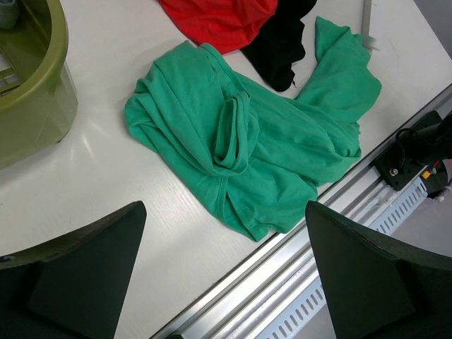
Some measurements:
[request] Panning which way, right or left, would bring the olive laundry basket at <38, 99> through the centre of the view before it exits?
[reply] left
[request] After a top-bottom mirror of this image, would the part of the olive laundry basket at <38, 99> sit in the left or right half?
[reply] left
